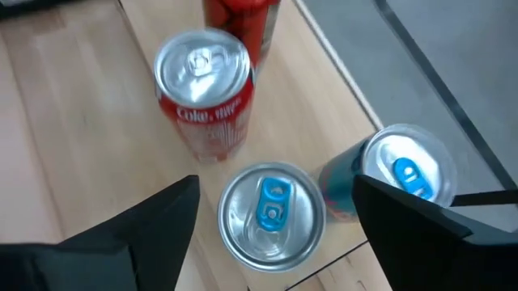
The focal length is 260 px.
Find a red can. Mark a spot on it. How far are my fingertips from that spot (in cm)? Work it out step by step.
Where the fingertips would meet: pixel (282, 187), depth: about 10.9 cm
Red can: pixel (204, 73), depth: about 15.2 cm
Ahead = object depth - fingertip depth = 15.2 - 10.9 = 4.3 cm
Right of the fingertips: about -4.1 cm
Down from the fingertips: about -5.9 cm
Distance = sqrt(ahead^2 + right^2 + down^2) = sqrt(4.3^2 + (-4.1)^2 + (-5.9)^2) = 8.4 cm
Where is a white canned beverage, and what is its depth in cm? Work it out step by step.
Pixel: (272, 208)
Opposite edges: (271, 162), (271, 272)
Size in the image = 272 - 162 = 110 px
Real size: about 5.1 cm
Depth = focal length * real size / size in the image = 260 * 5.1 / 110 = 12.1 cm
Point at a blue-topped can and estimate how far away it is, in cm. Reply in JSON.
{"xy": [401, 156], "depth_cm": 14.2}
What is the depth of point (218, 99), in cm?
15.2
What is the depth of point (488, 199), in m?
0.21
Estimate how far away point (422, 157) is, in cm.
14.3
